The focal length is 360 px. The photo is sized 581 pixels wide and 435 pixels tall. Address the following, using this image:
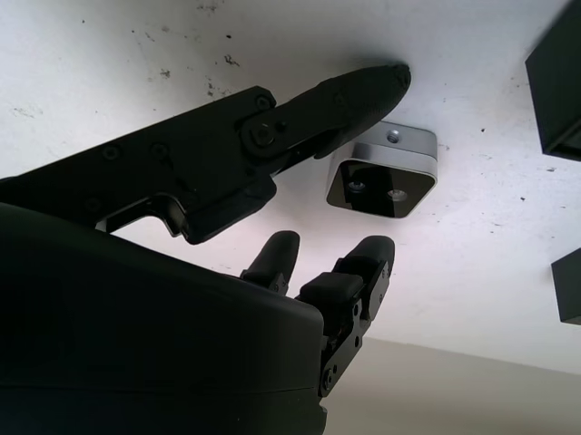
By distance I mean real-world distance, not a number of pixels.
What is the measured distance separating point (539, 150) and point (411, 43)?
76 millimetres

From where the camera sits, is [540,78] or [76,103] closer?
[540,78]

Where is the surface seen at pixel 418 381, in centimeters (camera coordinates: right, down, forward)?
(25.8, 35.1, 75.9)

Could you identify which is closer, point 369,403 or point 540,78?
point 540,78

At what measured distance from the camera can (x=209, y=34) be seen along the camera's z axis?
125 millimetres

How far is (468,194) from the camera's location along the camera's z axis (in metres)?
0.182

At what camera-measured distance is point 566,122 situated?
0.085 m

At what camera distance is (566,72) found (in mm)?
89

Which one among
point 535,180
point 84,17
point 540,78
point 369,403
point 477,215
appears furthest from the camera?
point 369,403

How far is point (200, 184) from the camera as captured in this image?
0.267 feet

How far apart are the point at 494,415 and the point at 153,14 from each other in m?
0.940

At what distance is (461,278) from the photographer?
0.288 m

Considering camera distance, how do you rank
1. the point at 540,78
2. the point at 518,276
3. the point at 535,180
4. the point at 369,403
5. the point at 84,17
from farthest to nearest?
1. the point at 369,403
2. the point at 518,276
3. the point at 535,180
4. the point at 84,17
5. the point at 540,78

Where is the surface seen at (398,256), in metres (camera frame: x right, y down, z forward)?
(0.077, 0.029, 0.271)

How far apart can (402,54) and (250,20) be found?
0.052 m

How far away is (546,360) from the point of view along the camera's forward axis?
523 millimetres

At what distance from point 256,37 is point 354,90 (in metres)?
0.045

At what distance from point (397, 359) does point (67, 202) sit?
754 mm

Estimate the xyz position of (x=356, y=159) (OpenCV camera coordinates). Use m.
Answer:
(0.022, -0.023, 0.137)

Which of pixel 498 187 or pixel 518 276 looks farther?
pixel 518 276

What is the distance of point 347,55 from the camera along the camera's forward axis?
12.2 cm

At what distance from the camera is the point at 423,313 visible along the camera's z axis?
1.327 feet

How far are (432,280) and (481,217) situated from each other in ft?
0.392
